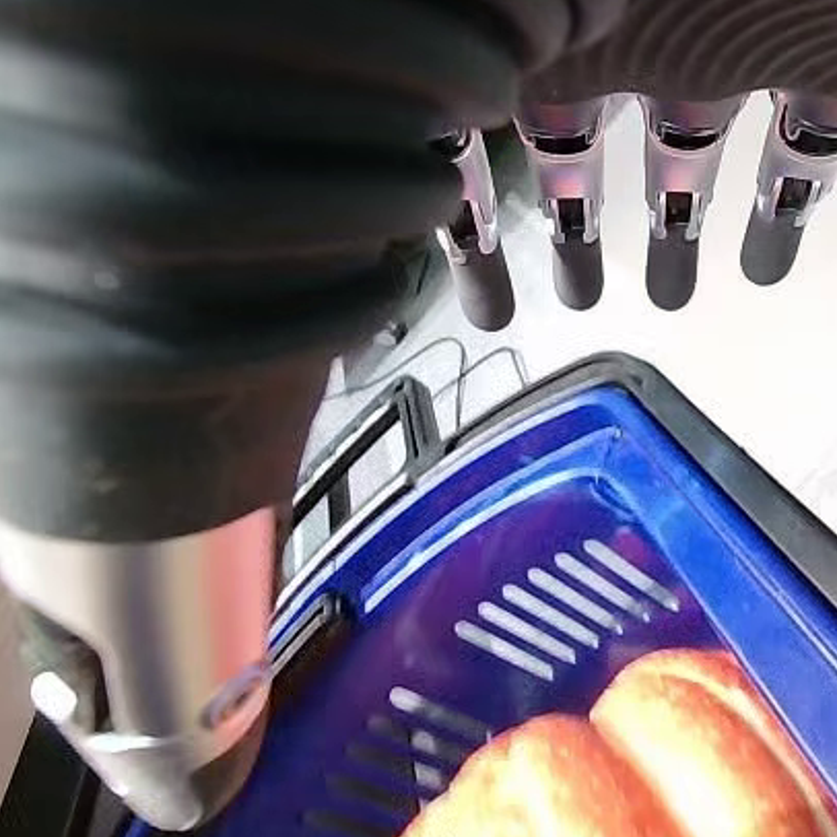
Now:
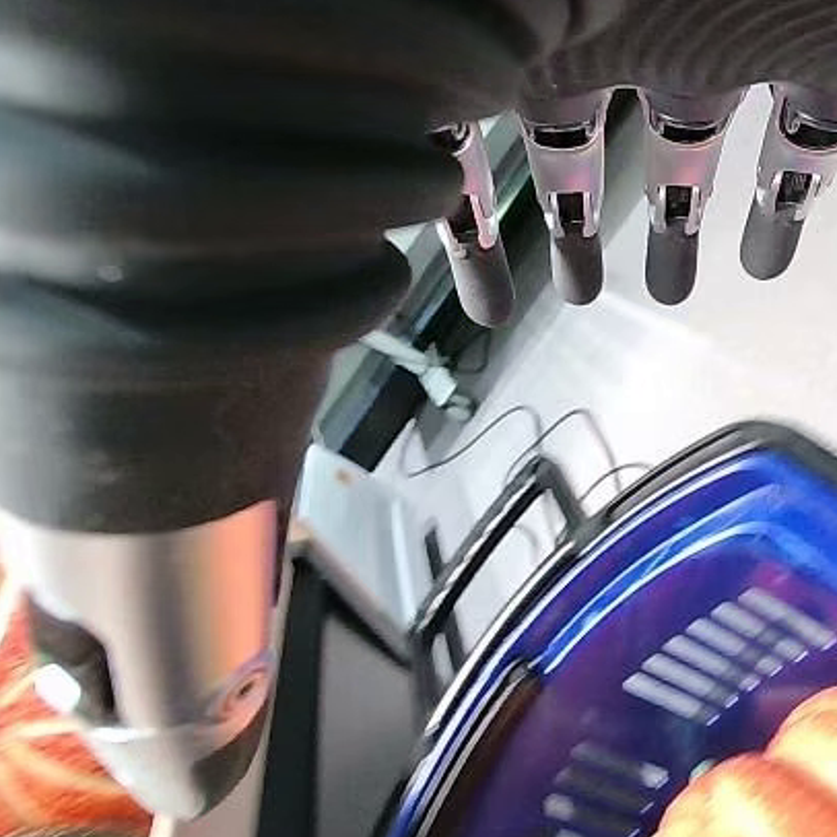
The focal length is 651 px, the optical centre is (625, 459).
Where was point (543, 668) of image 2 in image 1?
[361, 606]
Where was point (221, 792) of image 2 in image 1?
on the gripper
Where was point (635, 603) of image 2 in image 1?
[468, 542]
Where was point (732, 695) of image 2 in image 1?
[573, 650]
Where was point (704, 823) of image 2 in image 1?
[490, 785]
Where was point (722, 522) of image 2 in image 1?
[563, 463]
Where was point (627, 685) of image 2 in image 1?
[455, 630]
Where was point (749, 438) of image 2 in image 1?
[602, 371]
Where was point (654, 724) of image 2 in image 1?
[483, 674]
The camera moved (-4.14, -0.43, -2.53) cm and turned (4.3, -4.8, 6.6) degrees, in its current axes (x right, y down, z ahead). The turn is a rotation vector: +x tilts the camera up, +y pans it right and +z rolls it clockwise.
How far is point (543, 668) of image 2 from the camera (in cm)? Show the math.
In image 1: (361, 606)
Lens distortion: small
Corrected for the turn = (361, 606) rotated by (-4.3, 4.8, -6.6) degrees = (439, 680)
Disparity in x = 439 - 543 = -104 px
Pixels from centre = 439 - 625 = -186 px
Depth = (focal length * move right - pixels from centre * move ahead) / disparity = (651 * (-4.14) - (-186) * (-2.53)) / (-104) = (-2695.14 - 470.58) / (-104) = -3165.72 / (-104) = 30.4 cm
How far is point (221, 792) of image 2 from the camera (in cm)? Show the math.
In image 1: it moves with the camera, so can't triangulate
Depth by eye: about 8.2 cm
